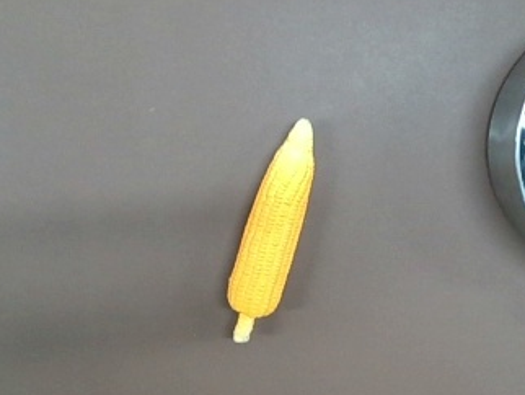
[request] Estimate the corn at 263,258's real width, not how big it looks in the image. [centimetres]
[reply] 4.8 cm.
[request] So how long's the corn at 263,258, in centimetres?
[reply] 21.2 cm.
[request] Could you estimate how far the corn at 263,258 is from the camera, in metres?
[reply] 0.558 m.
